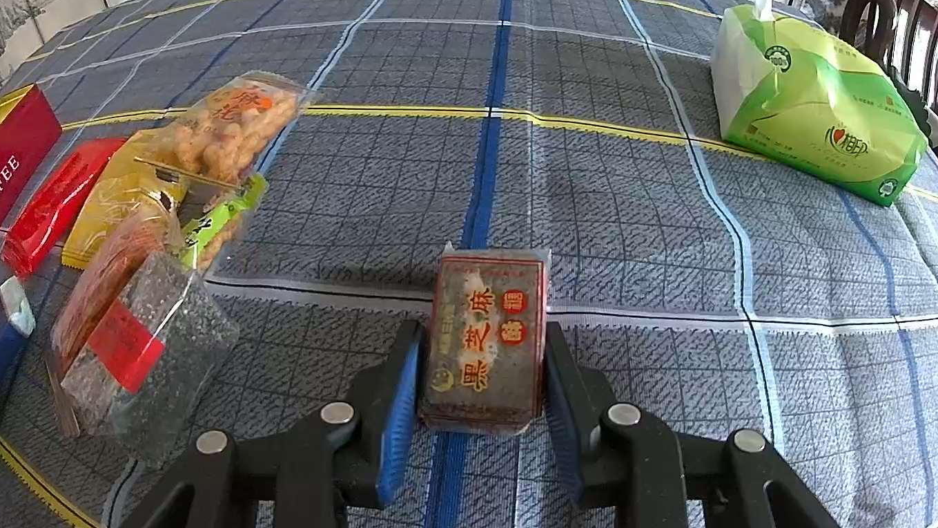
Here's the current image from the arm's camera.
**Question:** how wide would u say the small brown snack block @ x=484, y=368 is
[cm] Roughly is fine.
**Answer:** The true width of the small brown snack block @ x=484, y=368 is 3cm.

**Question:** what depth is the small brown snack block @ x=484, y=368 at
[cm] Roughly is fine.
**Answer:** The small brown snack block @ x=484, y=368 lies at roughly 10cm from the camera.

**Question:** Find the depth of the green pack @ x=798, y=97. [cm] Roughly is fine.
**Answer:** The green pack @ x=798, y=97 is at a depth of 16cm.

